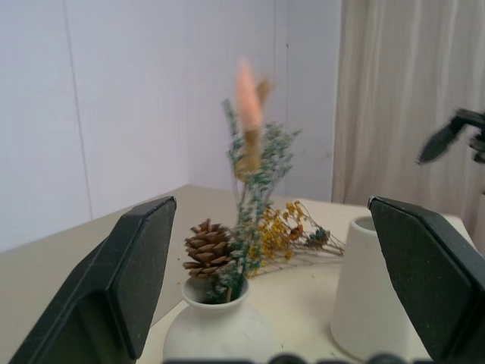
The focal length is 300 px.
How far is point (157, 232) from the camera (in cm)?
8.4
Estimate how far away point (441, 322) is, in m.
0.068
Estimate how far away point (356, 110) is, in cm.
136.6
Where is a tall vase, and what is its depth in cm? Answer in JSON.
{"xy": [231, 330], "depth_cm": 24.7}
